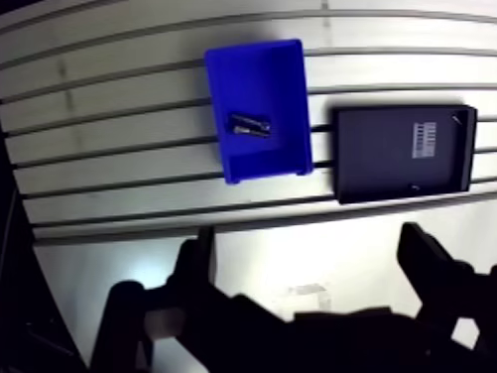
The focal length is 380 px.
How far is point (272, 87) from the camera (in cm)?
46.5
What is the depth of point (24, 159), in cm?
49.5
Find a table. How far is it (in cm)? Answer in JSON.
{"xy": [101, 139], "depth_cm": 48.7}
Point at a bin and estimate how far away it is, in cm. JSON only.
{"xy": [265, 164], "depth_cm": 48.1}
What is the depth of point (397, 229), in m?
0.535
